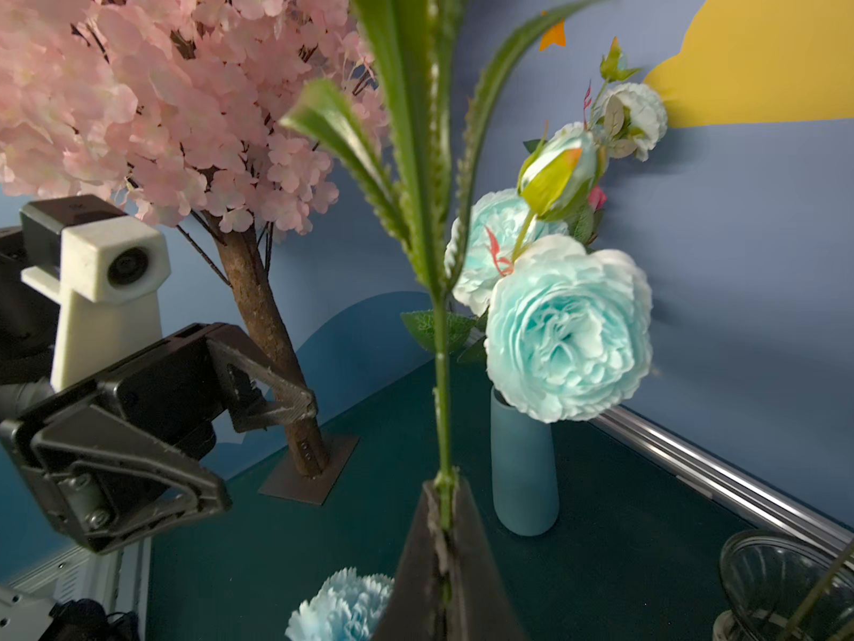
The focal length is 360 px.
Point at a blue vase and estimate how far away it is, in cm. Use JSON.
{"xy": [524, 482], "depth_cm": 47.8}
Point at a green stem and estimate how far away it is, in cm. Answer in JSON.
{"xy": [518, 250], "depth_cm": 17.4}
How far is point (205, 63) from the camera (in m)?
0.375
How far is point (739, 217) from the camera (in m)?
0.398
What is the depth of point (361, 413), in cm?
85.1
